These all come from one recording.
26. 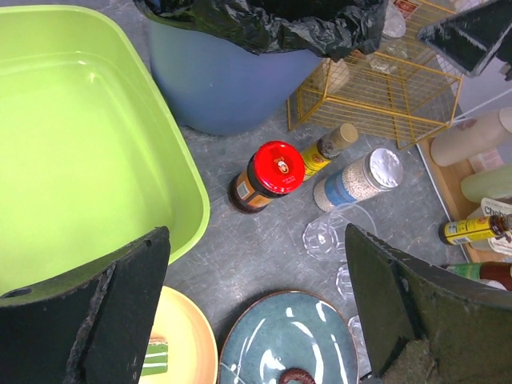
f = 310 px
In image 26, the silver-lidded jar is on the right.
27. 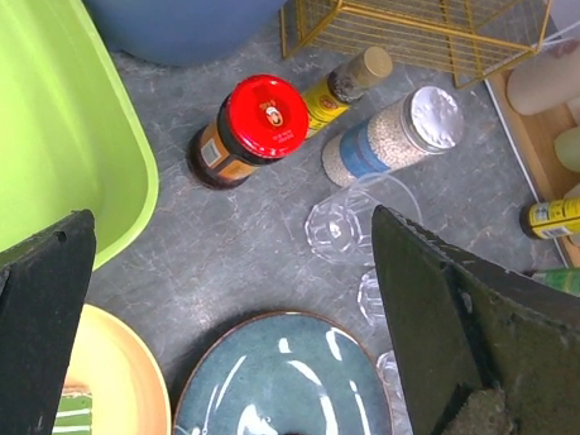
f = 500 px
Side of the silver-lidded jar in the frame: right.
